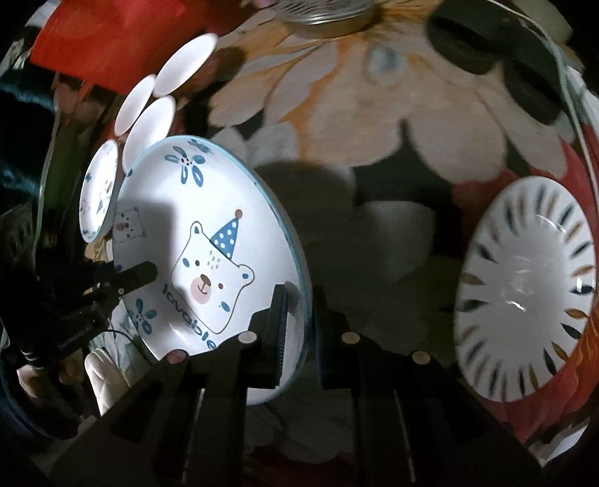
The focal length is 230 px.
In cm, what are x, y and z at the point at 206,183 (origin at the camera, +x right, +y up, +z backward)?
(-5.6, 3.4, -13.3)

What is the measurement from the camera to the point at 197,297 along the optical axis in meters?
0.158

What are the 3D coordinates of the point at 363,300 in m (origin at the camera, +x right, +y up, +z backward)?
(0.055, -0.051, -0.177)

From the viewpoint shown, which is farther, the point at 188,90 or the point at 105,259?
the point at 105,259

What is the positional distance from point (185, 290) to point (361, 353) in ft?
0.473

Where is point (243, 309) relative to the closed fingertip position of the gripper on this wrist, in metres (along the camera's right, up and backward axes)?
(-0.034, -0.009, -0.009)

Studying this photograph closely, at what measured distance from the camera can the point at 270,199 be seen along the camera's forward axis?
9.4cm

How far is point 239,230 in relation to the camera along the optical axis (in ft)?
0.428

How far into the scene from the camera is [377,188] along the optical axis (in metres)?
0.180

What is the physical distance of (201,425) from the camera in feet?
0.129

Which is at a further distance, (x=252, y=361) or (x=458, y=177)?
(x=458, y=177)

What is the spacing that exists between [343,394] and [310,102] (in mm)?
285

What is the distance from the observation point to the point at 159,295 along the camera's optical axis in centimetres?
16.8

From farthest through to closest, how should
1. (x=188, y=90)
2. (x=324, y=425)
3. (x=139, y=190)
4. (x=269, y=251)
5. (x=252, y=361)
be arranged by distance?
(x=188, y=90) > (x=324, y=425) > (x=139, y=190) > (x=269, y=251) > (x=252, y=361)

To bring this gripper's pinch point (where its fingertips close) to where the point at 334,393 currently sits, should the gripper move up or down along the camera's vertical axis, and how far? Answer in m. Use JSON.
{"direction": "down", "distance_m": 0.108}

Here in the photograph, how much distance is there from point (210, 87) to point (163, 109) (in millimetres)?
74

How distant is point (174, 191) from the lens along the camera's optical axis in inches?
5.80

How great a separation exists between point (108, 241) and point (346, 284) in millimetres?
395

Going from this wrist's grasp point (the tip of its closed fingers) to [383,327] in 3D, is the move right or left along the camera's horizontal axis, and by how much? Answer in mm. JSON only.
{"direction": "right", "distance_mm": 71}

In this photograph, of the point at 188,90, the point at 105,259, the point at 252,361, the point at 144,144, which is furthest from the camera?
the point at 105,259

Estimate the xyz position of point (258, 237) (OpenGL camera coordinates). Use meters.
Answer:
(-0.020, 0.001, -0.123)

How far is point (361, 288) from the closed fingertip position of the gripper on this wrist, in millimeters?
72

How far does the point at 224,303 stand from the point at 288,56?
282 millimetres

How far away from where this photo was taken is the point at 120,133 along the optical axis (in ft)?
0.838

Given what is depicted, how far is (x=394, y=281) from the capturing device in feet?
0.559

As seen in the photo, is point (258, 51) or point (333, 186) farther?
point (258, 51)

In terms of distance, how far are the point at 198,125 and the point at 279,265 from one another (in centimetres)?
24.0
